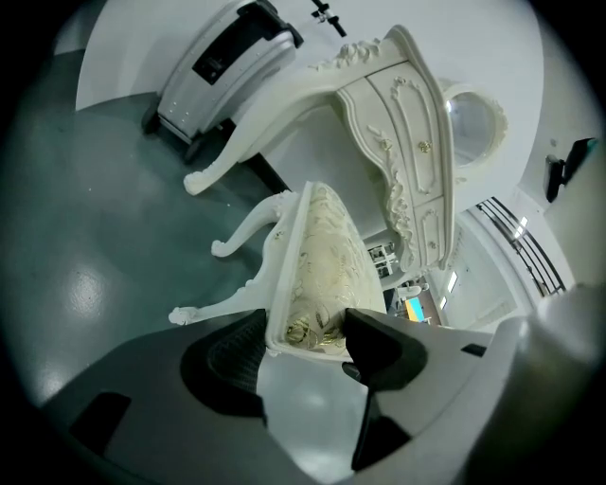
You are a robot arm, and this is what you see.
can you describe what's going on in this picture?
a wide-angle gripper view shows its black fingers around an ornate white stool, with a matching carved dressing table and a round mirror nearby.
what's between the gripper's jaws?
the edge of a padded stool with curved legs is between the jaws.
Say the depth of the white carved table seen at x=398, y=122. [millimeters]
230
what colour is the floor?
grey-green
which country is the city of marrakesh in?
morocco
